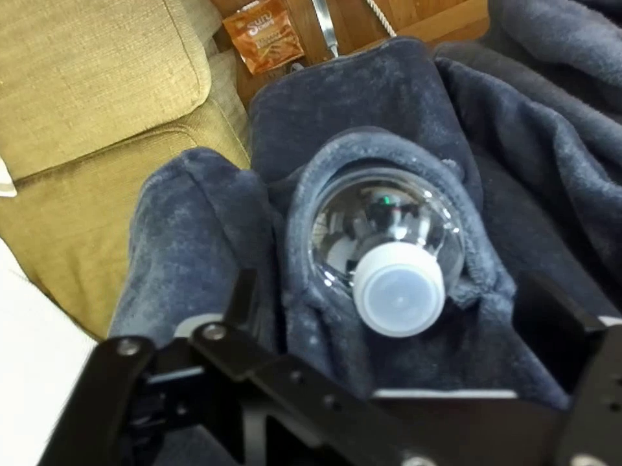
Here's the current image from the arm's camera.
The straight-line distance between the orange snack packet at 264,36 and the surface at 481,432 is 110.3 cm.
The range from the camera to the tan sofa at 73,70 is 66.5 cm.
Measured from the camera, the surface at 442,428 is 8.8 cm away.
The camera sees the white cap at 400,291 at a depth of 14.6 cm.
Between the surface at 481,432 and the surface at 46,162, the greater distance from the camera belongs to the surface at 46,162.
